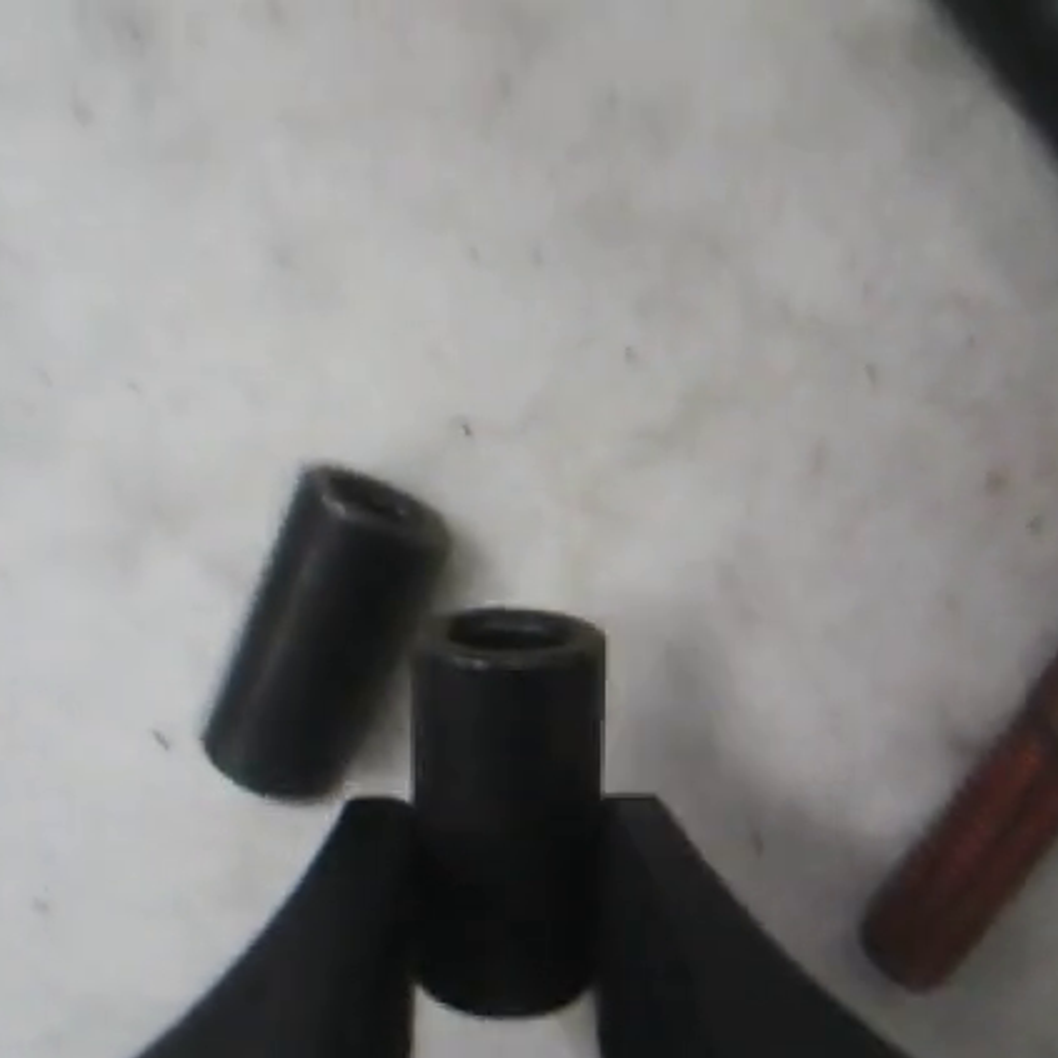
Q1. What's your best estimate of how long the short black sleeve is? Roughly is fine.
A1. 4cm

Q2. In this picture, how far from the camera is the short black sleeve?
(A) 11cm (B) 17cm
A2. (A)

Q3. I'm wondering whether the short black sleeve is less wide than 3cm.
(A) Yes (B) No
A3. (A)

